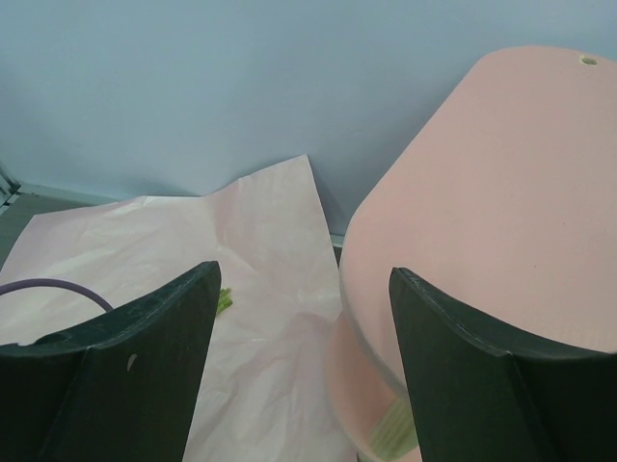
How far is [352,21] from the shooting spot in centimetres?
40.9

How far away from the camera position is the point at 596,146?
0.915 ft

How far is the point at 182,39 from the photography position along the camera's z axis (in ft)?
1.516

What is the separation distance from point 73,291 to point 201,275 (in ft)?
1.864

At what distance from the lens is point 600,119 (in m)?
0.301

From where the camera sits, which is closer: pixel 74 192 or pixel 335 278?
pixel 335 278

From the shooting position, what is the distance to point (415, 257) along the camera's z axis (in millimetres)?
213

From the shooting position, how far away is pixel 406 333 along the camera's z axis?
126 millimetres

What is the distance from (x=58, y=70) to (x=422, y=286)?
0.623 meters

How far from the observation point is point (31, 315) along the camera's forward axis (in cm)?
56.0

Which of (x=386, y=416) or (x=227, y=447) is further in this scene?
(x=227, y=447)

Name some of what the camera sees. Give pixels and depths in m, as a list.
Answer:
- pink rounded shelf [501,192]: 0.246 m

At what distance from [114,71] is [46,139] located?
23.6 centimetres

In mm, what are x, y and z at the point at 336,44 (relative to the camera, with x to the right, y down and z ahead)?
(31, -214, 432)

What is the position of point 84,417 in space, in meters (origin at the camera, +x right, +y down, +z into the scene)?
(-0.038, 0.032, 0.064)

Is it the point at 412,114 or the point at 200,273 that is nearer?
the point at 200,273

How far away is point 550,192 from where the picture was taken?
0.247m

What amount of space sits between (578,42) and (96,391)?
0.498m
